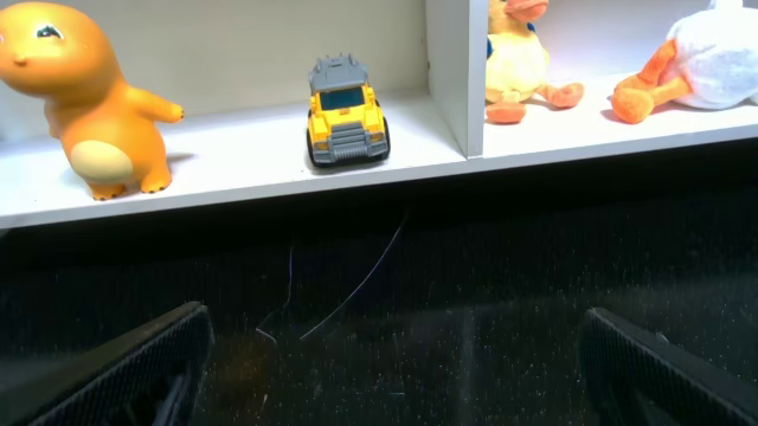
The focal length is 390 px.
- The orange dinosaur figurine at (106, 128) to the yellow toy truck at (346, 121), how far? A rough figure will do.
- 17 cm
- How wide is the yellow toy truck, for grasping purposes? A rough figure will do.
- 5 cm
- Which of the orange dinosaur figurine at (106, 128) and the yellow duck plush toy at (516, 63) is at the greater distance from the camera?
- The yellow duck plush toy
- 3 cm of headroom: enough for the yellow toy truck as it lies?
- No
